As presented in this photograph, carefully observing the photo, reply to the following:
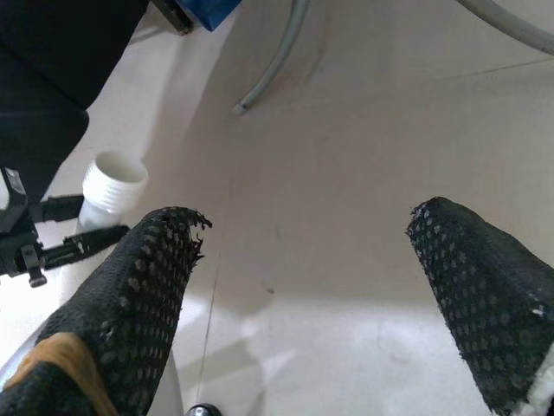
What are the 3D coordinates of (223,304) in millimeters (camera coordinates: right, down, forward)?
(-87, 164, 581)

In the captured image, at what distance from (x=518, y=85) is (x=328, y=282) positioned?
395mm

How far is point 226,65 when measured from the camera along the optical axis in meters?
0.789

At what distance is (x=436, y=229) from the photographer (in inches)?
3.33

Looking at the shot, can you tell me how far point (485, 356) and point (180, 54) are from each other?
0.955 meters

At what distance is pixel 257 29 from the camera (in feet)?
2.602

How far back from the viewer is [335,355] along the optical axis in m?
0.472

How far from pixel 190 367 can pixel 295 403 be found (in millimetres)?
192

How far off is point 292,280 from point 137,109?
1.989ft

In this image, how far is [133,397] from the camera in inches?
2.42

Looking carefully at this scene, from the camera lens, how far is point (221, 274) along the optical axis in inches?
23.75

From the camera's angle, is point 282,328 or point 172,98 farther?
point 172,98

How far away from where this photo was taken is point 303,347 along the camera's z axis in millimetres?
495

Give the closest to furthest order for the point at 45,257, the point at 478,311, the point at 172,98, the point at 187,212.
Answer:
the point at 478,311 < the point at 187,212 < the point at 45,257 < the point at 172,98

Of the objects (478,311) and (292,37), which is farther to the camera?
(292,37)

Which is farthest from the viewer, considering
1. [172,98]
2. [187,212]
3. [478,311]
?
[172,98]

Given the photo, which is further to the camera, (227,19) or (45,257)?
(227,19)

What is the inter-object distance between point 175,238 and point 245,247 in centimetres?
52.4

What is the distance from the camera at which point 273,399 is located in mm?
486

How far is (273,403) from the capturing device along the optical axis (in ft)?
1.582

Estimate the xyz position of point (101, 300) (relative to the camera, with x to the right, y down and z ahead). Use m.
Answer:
(-0.030, 0.016, 0.060)

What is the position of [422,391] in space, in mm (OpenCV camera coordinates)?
(173, 220, 416)

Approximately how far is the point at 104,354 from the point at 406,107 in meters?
0.593
